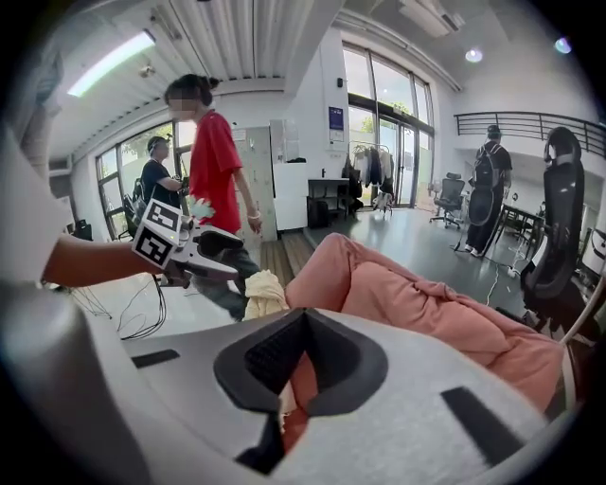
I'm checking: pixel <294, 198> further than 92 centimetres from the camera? Yes.
